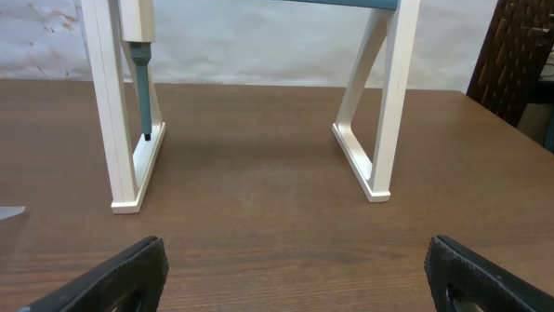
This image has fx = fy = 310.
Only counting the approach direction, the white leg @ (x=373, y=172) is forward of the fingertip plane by 23.9 centimeters.
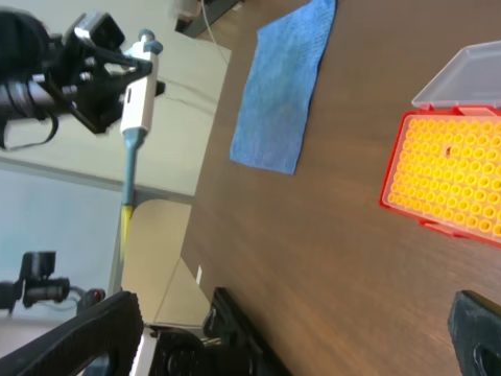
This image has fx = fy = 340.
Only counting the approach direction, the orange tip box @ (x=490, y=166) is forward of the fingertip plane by 13.2 centimeters.
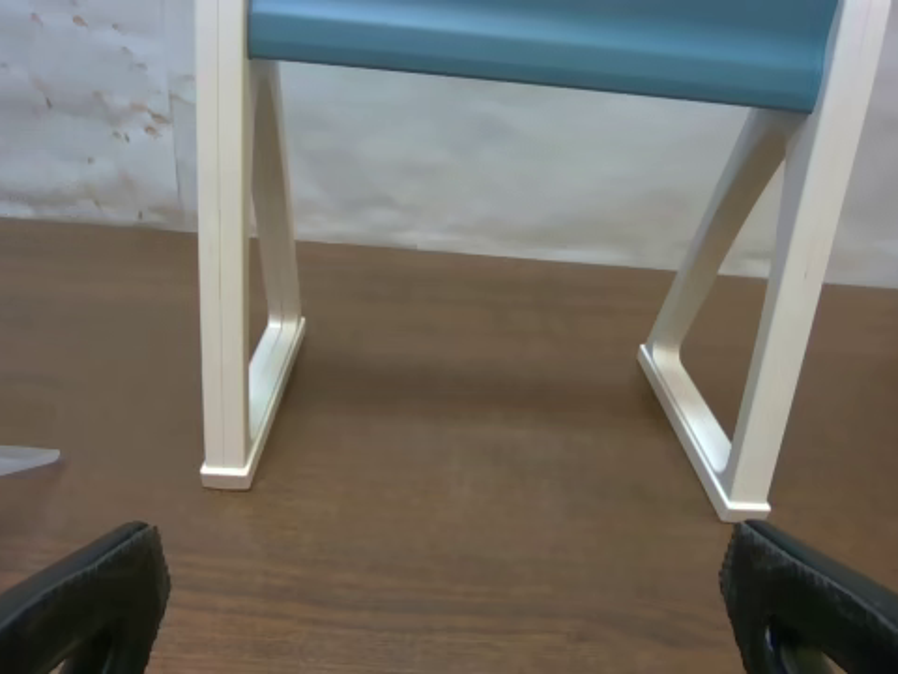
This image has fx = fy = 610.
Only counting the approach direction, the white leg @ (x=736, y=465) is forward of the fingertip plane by 19.6 centimeters.
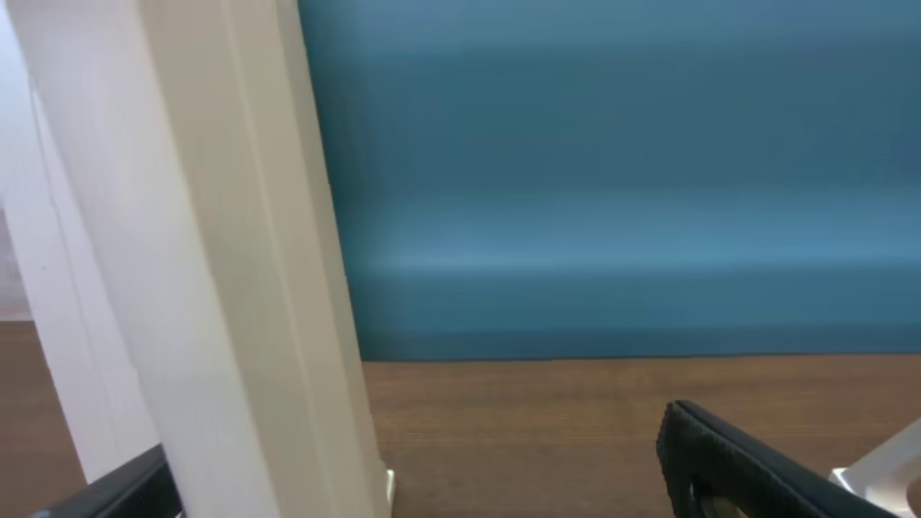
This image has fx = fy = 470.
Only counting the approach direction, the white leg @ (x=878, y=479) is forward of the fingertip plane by 9.2 centimeters.
